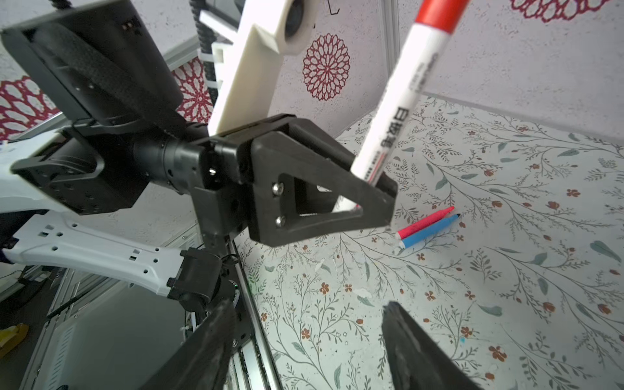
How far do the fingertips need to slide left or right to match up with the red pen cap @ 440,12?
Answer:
4.8 centimetres right
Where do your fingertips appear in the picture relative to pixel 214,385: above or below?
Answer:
above
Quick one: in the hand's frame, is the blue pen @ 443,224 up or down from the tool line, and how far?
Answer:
14.9 centimetres down
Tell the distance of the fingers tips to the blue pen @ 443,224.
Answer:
39.8 centimetres
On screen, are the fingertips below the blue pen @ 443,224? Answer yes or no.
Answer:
yes
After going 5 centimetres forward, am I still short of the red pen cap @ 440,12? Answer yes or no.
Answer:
no
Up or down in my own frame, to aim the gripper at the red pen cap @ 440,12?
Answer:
up
